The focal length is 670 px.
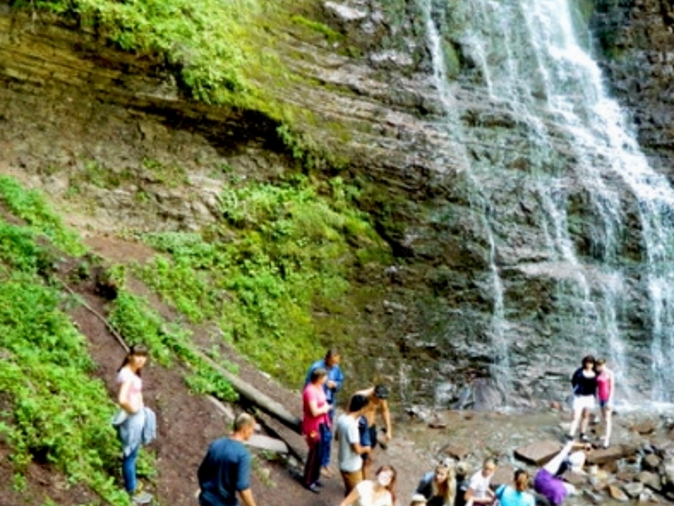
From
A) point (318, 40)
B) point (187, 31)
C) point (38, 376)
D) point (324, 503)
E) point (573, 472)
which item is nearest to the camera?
point (38, 376)

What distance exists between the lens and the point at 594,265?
16004 millimetres

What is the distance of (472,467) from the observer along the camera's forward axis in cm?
1165

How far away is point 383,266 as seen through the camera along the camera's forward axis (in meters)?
15.1

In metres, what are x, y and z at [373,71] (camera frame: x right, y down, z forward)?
(0.94, -4.59, 17.17)

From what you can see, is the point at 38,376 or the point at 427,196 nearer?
the point at 38,376

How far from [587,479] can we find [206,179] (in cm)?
922

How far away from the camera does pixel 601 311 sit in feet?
50.7

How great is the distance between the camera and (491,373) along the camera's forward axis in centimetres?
1484

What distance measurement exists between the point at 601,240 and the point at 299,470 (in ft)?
34.1

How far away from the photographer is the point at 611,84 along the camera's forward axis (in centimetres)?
1970

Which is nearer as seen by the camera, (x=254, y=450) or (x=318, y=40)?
(x=254, y=450)

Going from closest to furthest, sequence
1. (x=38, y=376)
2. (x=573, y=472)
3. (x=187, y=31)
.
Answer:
1. (x=38, y=376)
2. (x=573, y=472)
3. (x=187, y=31)

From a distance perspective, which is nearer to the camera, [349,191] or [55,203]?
[55,203]

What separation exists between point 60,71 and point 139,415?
8148mm

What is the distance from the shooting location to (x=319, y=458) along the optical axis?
908 centimetres

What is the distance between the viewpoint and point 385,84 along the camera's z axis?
56.0 ft

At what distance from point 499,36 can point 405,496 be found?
14.0 m

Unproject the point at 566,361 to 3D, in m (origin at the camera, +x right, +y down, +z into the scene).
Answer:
(5.31, 2.50, 15.09)

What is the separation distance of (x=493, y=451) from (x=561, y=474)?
1384 millimetres

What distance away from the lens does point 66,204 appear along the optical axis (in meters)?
12.6

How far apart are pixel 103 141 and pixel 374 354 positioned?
22.3ft

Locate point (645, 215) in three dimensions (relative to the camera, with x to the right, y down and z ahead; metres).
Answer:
(7.82, -0.96, 16.47)
